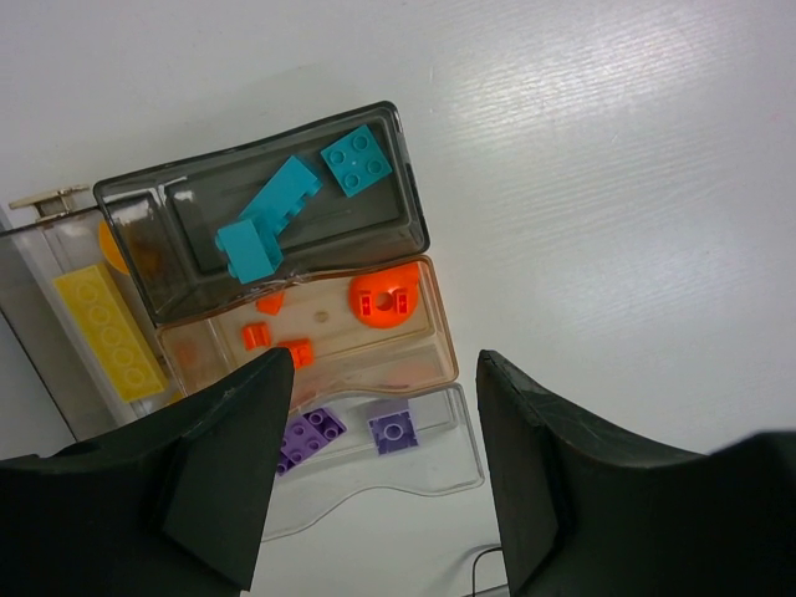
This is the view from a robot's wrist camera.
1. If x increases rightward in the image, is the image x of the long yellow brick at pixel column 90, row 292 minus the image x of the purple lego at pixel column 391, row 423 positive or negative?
Negative.
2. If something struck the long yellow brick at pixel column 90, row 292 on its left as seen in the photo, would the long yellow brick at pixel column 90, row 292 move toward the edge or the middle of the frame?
The middle.
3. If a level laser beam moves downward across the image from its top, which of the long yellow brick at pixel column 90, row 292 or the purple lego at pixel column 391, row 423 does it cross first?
The long yellow brick.
